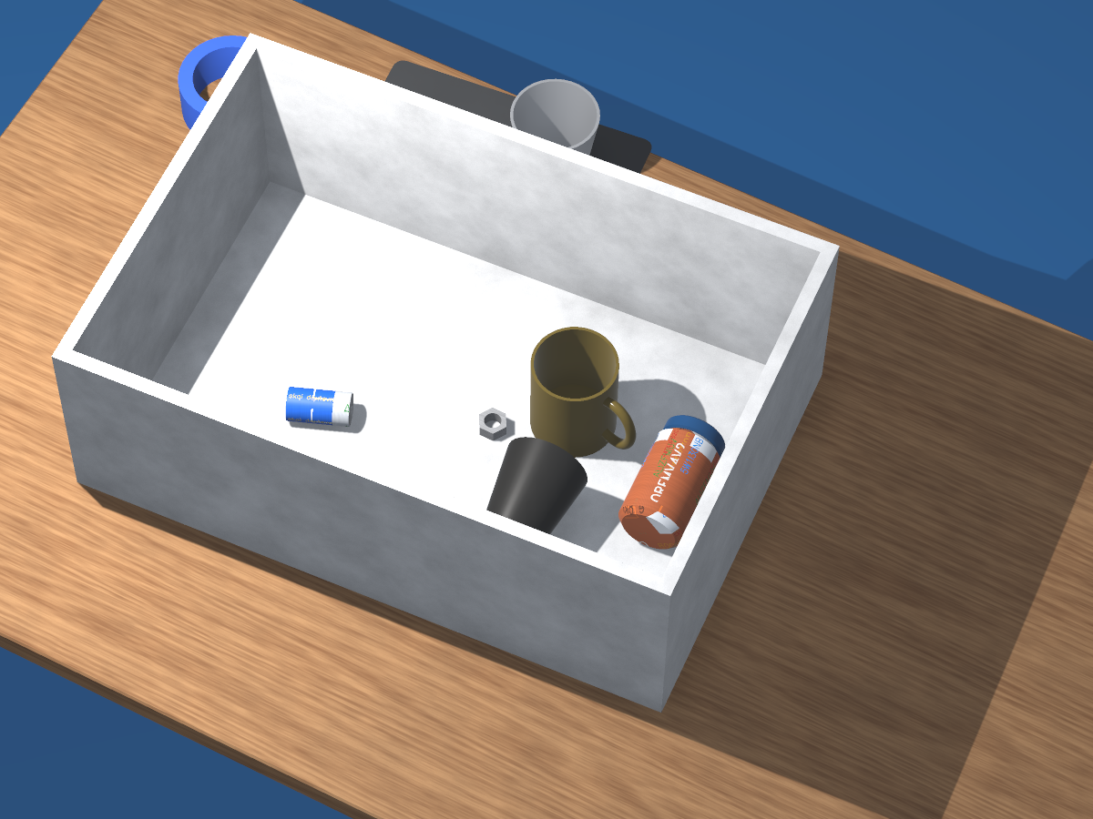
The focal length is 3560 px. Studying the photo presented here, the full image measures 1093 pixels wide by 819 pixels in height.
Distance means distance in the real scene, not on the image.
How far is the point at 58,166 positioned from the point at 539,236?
0.507m

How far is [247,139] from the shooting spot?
3442 mm

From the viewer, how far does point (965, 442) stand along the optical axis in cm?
340.3

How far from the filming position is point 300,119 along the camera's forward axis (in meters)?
3.440

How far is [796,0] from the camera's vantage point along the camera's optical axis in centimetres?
488.9

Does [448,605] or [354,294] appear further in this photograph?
[354,294]

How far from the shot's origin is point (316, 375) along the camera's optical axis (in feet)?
11.267

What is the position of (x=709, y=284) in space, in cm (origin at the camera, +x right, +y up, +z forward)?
(15.5, 11.9, 337.2)

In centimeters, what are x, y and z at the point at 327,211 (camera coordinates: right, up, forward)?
(-21.7, 19.7, 353.6)

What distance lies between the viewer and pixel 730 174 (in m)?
4.733

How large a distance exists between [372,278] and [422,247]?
0.198ft

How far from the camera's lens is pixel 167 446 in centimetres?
323.3

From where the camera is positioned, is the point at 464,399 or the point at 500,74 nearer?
the point at 464,399

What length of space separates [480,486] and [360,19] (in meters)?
1.625

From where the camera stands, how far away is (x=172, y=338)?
11.299 ft

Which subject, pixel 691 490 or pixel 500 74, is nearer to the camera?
pixel 691 490

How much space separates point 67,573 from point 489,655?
1.321 ft
